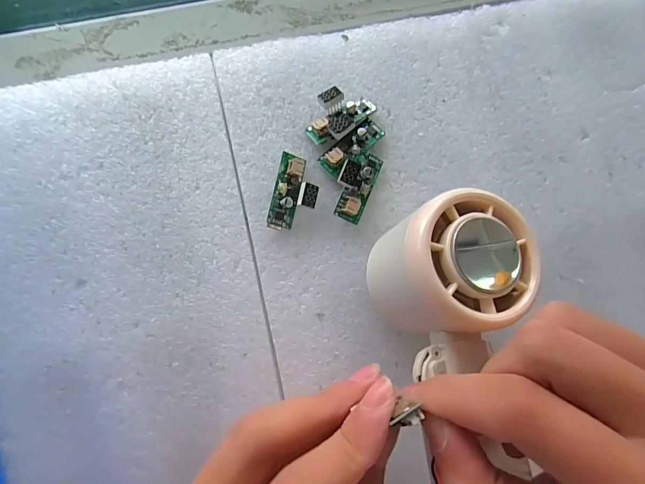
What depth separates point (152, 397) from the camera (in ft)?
0.60

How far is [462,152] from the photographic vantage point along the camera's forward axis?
21.2 centimetres

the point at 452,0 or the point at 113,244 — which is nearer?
the point at 113,244

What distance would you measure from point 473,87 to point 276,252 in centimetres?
14.6

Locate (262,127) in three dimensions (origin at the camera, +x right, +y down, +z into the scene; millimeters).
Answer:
(-32, -62, 205)

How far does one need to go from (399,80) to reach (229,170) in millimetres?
108

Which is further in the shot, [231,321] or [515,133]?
[515,133]

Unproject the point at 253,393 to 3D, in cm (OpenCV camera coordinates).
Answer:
(-3.4, 7.5, 18.8)

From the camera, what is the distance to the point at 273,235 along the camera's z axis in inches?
7.79

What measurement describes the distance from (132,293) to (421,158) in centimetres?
16.6

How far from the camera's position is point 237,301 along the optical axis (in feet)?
0.63

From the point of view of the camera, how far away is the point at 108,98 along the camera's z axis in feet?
0.66

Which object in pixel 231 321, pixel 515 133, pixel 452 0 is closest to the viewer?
pixel 231 321

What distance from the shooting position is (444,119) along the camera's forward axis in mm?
214

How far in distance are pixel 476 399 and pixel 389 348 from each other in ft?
0.25

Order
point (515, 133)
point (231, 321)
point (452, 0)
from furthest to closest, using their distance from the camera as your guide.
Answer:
point (452, 0) → point (515, 133) → point (231, 321)

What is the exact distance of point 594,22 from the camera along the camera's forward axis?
0.23 metres

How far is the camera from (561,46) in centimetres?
23.0

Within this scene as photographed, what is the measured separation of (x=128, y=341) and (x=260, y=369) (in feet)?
0.21

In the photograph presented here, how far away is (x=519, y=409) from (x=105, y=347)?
0.18m

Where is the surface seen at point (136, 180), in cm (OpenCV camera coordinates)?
(-9.7, -3.2, 19.8)

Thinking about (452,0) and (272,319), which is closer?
(272,319)

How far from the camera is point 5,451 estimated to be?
178 mm
